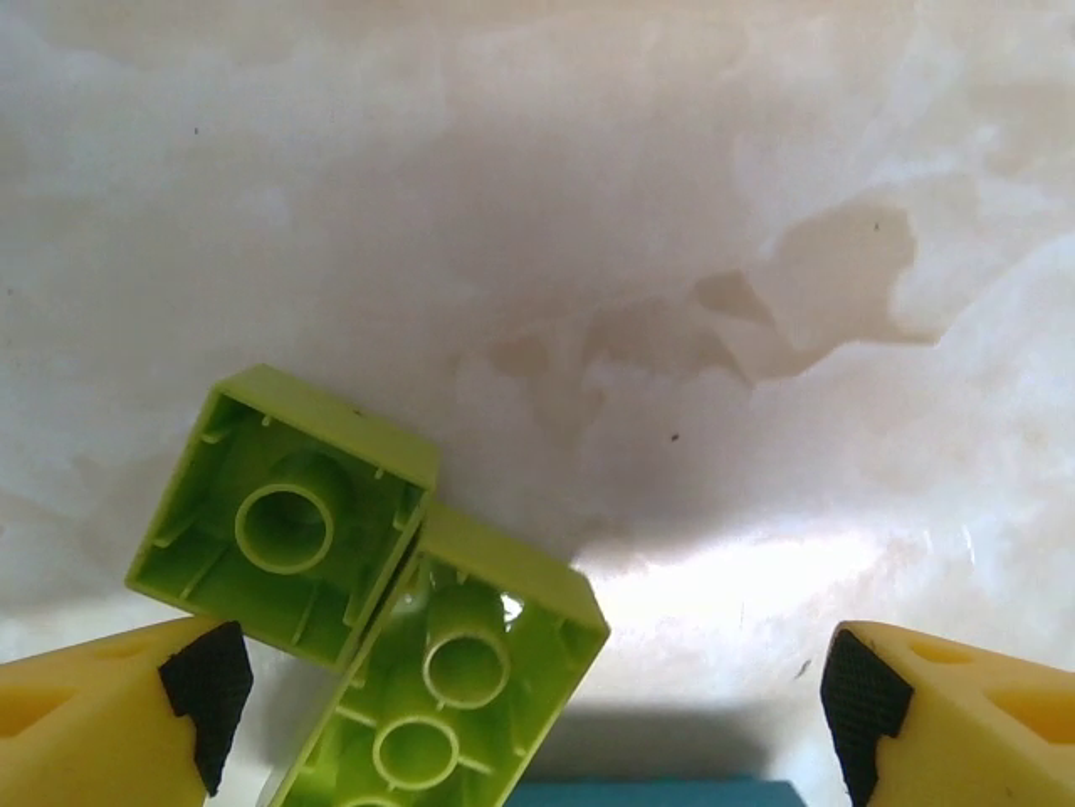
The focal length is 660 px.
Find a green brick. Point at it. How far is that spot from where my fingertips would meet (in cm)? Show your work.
Where the fingertips would meet: at (532, 650), depth: about 9.4 cm
Green brick: at (289, 516), depth: about 10.3 cm
Ahead = object depth - fingertip depth = 10.3 - 9.4 = 0.9 cm
Right of the fingertips: about -3.8 cm
Down from the fingertips: about -1.7 cm
Straight-line distance = sqrt(ahead^2 + right^2 + down^2) = sqrt(0.9^2 + (-3.8)^2 + (-1.7)^2) = 4.3 cm
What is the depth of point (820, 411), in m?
0.118
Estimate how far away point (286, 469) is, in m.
0.097
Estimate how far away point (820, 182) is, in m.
0.110
